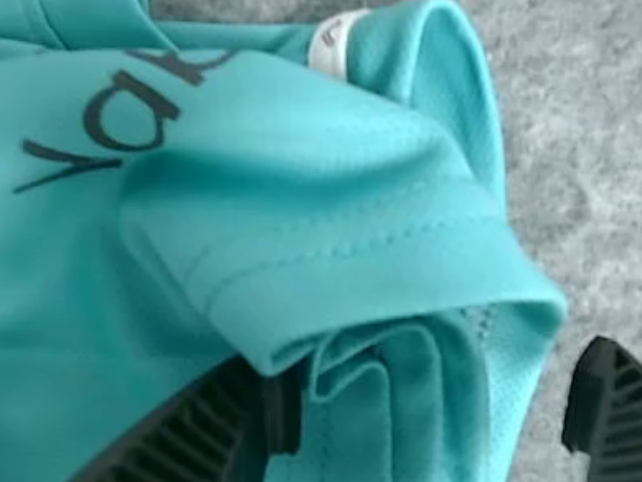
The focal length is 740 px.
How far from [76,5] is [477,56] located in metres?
0.077

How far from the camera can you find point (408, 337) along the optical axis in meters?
0.120

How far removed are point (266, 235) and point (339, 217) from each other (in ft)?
0.036

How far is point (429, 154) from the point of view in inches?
4.47

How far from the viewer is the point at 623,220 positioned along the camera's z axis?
13.9 centimetres

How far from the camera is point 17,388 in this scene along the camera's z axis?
13.7 centimetres

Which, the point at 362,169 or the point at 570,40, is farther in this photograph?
the point at 570,40

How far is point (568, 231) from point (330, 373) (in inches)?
2.19

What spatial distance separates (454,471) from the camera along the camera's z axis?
121mm

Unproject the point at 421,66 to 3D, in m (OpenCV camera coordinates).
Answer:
(0.018, -0.031, 0.130)

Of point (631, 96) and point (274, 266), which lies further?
point (631, 96)

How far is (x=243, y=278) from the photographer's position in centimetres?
10.9

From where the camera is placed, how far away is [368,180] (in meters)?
0.112

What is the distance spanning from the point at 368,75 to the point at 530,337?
0.053 meters

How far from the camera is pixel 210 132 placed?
0.116 m

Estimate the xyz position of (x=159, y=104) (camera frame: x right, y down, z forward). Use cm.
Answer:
(-2.6, -2.2, 12.3)

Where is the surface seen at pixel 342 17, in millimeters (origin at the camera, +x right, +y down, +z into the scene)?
(4, -41, 135)

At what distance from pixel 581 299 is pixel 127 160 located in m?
0.087

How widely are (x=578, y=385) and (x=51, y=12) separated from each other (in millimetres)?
118

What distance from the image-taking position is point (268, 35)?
0.480 feet

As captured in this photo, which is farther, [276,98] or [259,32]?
[259,32]
